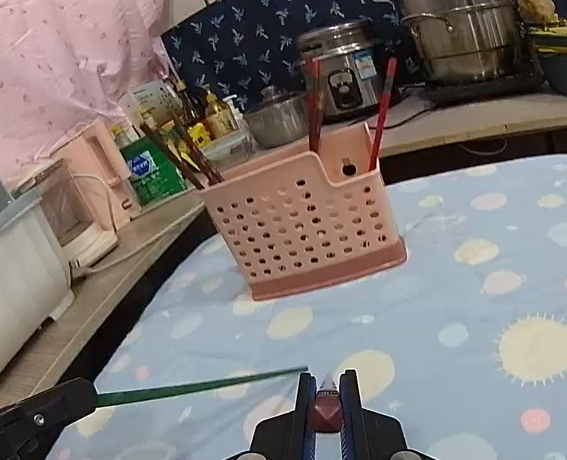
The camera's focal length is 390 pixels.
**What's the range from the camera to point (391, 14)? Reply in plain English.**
The range from the camera to point (391, 14) is 1.059 m.

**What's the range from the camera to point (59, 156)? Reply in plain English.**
The z-distance from the camera to point (59, 156) is 0.766 m.

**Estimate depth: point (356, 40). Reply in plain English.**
Along the camera's viewing axis, point (356, 40) is 0.920 m out.

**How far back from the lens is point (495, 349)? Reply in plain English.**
Point (495, 349) is at a depth of 0.253 m.

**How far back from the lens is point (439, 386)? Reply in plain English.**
Seen from the camera, point (439, 386) lies at a depth of 0.248 m.

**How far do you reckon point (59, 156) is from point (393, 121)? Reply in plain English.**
The vector from point (59, 156) to point (393, 121) has a length of 0.745 m.

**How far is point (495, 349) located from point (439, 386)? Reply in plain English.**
The straight-line distance between point (495, 349) and point (439, 386) is 0.053 m.

